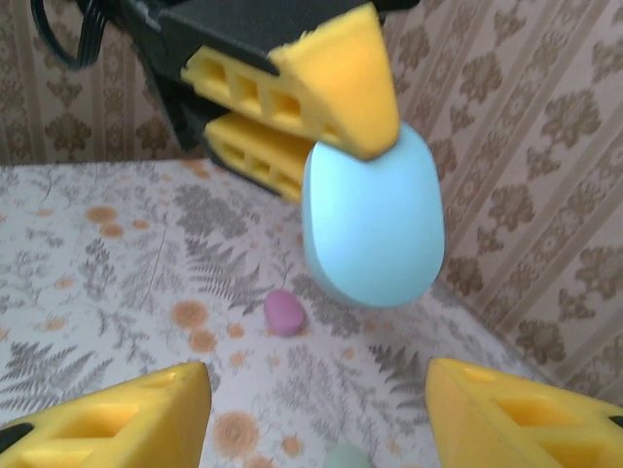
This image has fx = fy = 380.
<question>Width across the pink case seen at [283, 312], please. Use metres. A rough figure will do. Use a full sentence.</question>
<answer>To fit around the pink case seen at [283, 312], the fingers should spread 0.05 m.</answer>
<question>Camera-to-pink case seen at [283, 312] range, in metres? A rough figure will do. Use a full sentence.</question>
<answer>The range from the camera to the pink case seen at [283, 312] is 0.45 m.</answer>
